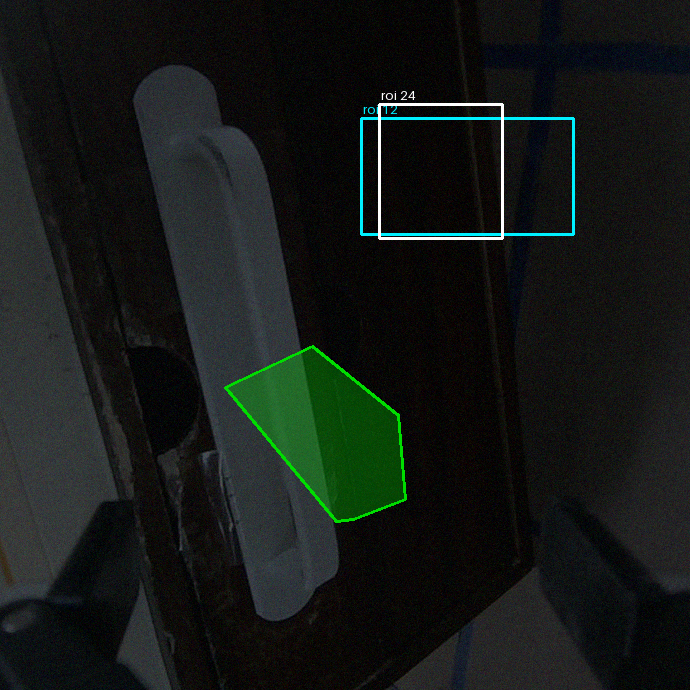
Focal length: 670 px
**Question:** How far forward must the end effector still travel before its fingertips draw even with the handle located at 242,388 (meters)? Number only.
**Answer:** 0.084

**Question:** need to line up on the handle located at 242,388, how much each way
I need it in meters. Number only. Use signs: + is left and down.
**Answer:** [0.030, -0.005]

